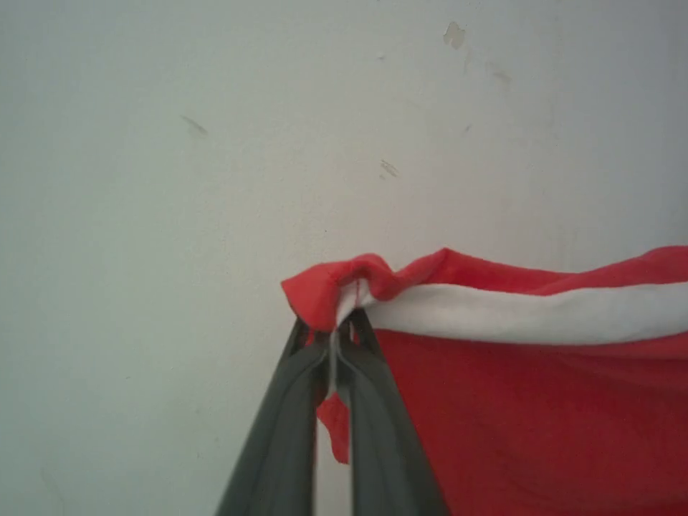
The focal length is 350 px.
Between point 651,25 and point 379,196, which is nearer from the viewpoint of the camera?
point 379,196

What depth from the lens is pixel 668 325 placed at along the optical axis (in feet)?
0.458

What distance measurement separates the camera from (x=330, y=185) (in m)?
0.210

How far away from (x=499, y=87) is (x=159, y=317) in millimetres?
258

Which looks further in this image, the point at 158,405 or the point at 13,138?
the point at 158,405

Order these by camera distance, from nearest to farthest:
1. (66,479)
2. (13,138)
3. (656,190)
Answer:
(13,138), (66,479), (656,190)

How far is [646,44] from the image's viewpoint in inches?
11.61

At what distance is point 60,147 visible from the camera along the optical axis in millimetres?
170

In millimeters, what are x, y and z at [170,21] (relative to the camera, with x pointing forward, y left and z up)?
(171, 88, 121)

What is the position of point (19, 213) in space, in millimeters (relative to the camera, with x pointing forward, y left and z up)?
(169, 162, 22)

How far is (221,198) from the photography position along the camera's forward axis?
0.639 ft

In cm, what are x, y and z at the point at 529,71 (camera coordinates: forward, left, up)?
(23.6, -12.9, 13.0)

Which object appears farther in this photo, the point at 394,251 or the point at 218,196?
the point at 394,251

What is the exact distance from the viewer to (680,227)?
30.8cm

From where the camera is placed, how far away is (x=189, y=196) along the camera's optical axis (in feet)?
0.622

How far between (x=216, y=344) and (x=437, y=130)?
0.191 m

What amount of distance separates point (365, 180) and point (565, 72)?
0.572ft

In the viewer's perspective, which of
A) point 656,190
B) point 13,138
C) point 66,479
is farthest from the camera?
point 656,190

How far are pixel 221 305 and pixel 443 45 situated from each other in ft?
0.694

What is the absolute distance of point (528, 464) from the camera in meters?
0.164

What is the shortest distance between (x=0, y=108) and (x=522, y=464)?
314 millimetres

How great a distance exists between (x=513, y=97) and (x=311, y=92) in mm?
141

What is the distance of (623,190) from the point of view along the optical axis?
278 mm
